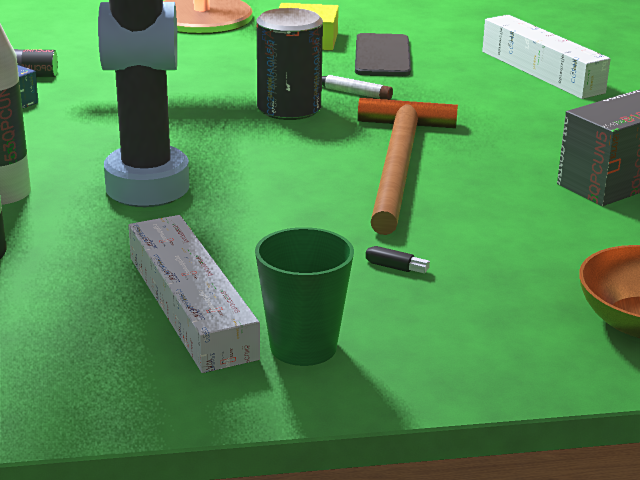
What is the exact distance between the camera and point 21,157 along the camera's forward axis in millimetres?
1142

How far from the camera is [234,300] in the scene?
92.9 cm

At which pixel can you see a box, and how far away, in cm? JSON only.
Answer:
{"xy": [546, 56], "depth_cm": 145.2}

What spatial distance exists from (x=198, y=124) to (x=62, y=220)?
260mm

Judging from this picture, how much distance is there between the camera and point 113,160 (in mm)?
1157

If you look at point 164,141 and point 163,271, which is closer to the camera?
point 163,271

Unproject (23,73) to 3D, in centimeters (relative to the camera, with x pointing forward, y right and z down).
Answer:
(135.0, -33.6, -18.9)

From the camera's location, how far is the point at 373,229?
110.2 centimetres

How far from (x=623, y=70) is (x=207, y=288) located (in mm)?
777

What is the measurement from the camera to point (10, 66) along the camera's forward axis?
1098mm

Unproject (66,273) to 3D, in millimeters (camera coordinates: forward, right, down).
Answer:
(1032, -220, 29)

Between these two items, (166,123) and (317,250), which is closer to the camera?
(317,250)

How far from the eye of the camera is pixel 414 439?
0.848 meters

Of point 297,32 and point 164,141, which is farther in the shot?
point 297,32

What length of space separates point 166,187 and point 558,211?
0.379 metres

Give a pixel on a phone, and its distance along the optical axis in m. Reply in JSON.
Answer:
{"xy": [382, 55], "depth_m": 1.517}

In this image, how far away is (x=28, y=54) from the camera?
1.432 meters

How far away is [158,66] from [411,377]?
1.290 feet

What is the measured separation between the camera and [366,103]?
1328mm
